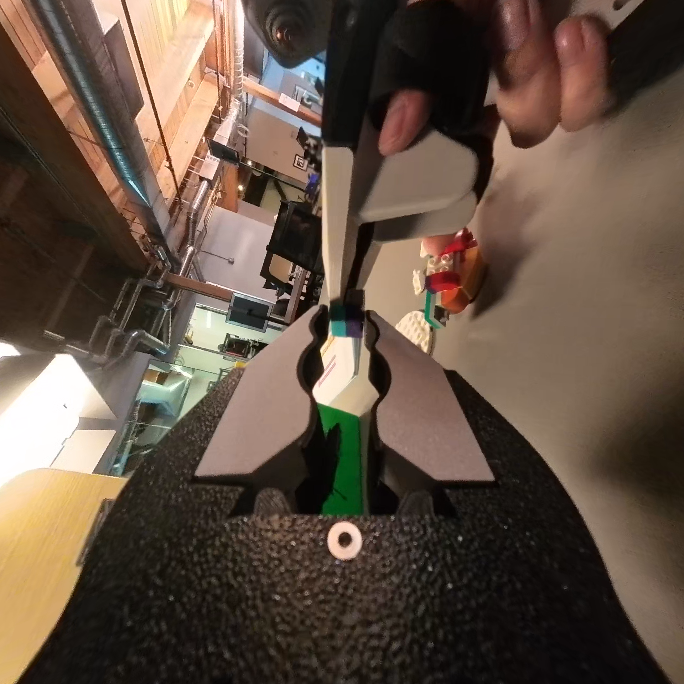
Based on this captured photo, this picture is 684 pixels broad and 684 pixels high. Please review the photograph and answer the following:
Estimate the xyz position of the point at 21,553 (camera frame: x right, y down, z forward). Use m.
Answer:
(-0.376, 0.249, 0.337)

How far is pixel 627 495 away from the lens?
0.085 metres

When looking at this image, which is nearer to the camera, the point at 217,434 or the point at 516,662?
the point at 516,662

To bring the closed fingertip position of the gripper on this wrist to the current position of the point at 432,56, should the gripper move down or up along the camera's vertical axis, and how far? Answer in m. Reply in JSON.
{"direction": "up", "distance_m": 0.078}

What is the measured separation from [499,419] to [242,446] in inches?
2.66

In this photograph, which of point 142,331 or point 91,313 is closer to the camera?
point 91,313

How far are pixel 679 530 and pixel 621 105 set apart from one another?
156 millimetres

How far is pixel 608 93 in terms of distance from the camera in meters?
0.102

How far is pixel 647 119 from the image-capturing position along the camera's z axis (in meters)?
0.108

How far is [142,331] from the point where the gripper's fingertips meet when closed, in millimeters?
5365

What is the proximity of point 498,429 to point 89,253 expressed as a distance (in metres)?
4.922

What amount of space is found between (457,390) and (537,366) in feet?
0.198

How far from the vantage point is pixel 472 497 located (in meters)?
0.060

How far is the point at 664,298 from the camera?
8.9cm

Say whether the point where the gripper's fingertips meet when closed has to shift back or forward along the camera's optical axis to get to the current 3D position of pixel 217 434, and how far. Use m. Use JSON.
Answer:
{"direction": "back", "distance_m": 0.079}

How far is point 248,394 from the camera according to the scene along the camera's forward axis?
8.4cm

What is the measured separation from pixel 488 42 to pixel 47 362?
1.972 ft

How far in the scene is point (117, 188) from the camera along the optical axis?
3.821 m

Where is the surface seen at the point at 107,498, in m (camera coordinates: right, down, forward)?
(-0.301, 0.201, 0.367)

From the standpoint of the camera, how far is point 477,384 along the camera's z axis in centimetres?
15.2

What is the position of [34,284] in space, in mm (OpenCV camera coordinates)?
(-3515, -662, 3283)

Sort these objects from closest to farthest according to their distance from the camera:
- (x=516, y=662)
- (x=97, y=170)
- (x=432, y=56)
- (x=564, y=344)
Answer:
(x=516, y=662)
(x=432, y=56)
(x=564, y=344)
(x=97, y=170)

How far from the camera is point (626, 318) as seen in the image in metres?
0.097

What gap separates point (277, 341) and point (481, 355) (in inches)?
4.34

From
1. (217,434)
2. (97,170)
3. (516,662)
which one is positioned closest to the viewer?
(516,662)

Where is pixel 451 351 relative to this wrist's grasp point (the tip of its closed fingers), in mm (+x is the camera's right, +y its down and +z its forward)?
(68, 21, 28)
